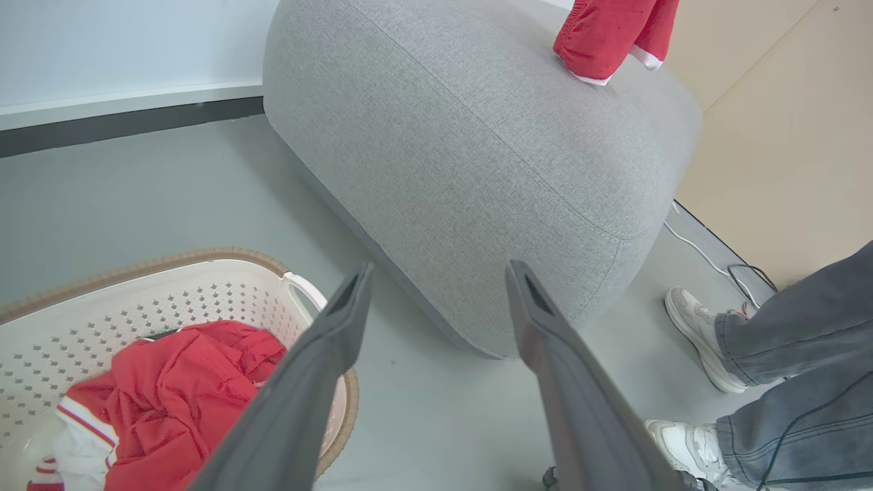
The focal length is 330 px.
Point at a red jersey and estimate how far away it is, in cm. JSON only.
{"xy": [603, 34], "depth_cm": 36.3}
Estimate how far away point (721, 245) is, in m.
1.365
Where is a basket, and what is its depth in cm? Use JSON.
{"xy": [136, 300], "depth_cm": 28.8}
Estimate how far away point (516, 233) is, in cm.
32.2
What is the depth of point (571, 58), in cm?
39.0
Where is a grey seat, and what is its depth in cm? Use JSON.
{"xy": [478, 170], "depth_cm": 32.5}
